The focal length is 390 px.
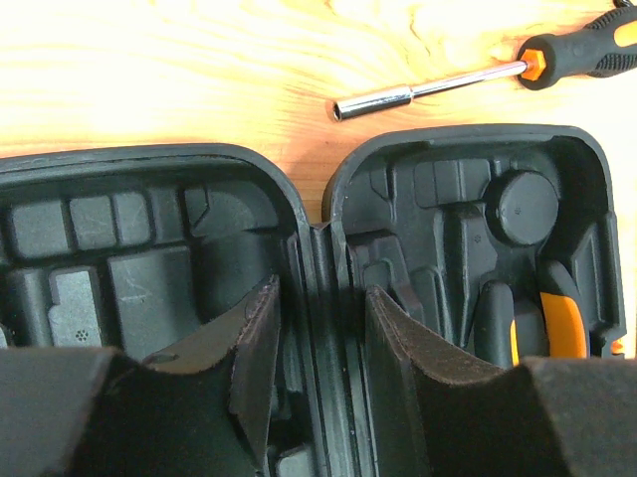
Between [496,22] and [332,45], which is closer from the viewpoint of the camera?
[332,45]

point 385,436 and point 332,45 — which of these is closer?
point 385,436

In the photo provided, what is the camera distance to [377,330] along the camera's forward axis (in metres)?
0.104

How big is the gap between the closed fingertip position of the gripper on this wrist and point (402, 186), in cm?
6.1

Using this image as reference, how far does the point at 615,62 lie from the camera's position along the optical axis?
0.193m

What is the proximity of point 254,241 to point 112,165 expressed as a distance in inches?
2.10

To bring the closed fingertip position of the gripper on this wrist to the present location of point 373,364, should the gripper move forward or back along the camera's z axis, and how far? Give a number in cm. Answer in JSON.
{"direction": "back", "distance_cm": 3.5}

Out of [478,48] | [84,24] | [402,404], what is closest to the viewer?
[402,404]

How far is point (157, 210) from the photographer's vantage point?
13.8cm

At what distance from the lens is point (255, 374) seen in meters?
0.091

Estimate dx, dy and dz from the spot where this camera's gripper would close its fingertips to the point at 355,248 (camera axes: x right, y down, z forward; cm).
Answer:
(1.3, -1.6, 0.2)

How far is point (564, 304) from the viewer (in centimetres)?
18.1

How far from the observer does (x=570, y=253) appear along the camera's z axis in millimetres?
186

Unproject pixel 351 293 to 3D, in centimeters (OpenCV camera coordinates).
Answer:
(1.0, 1.9, 14.0)

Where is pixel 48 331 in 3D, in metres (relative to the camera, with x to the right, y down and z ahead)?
(-0.089, 0.029, 0.124)

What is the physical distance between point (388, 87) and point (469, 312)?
10.8cm

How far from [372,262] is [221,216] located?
0.062 meters

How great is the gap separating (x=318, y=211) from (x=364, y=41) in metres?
0.079

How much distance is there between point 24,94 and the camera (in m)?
0.133

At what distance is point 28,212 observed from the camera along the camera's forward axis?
0.412 feet

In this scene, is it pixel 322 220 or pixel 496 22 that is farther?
pixel 496 22

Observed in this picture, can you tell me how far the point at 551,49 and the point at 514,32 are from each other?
1.04 inches

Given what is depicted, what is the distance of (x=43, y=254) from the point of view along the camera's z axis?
12.7cm

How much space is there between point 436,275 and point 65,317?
147 mm

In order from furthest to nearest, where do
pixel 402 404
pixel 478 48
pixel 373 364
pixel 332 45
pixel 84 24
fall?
1. pixel 478 48
2. pixel 332 45
3. pixel 84 24
4. pixel 373 364
5. pixel 402 404

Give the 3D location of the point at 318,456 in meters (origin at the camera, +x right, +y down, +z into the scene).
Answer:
(-0.002, 0.080, 0.143)

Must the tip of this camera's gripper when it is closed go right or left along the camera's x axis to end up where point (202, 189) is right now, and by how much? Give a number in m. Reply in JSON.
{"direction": "left", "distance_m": 0.044}
